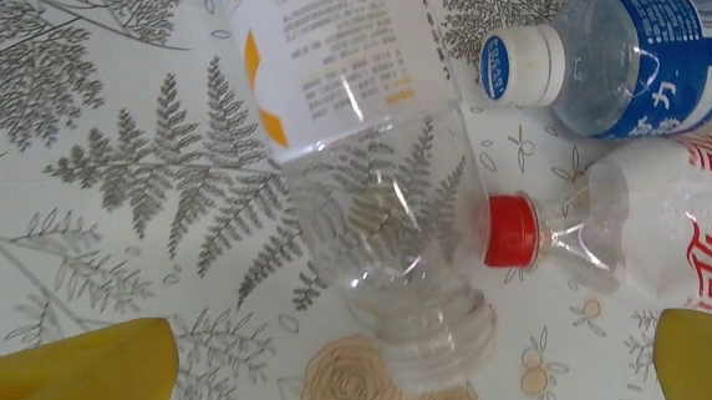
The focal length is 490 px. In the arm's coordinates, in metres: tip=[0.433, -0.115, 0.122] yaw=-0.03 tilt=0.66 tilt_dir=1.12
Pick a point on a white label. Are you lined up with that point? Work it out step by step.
White label: pixel (336, 34)
Spot straight below the gripper: (351, 295)
Error right in the picture ≈ -0.009 m
Error up in the picture ≈ 0.075 m
Picture right, in the arm's axes = (cos(yaw), sin(yaw)) = (cos(-0.03), sin(-0.03)) = (1.000, -0.030)
Picture up, in the arm's axes = (-sin(yaw), cos(yaw)) = (0.030, 1.000)
Move = error right × picture right + error up × picture up = -0.009 × (1.000, -0.030) + 0.075 × (0.030, 1.000) = (-0.007, 0.075) m
Target = tip + move = (0.433, -0.115) + (-0.007, 0.075) = (0.426, -0.040) m
Distance to move = √((-0.007)² + 0.075²) = 0.075 m
Lined up (within 0.02 m)? 0.075 ≥ 0.02, so no
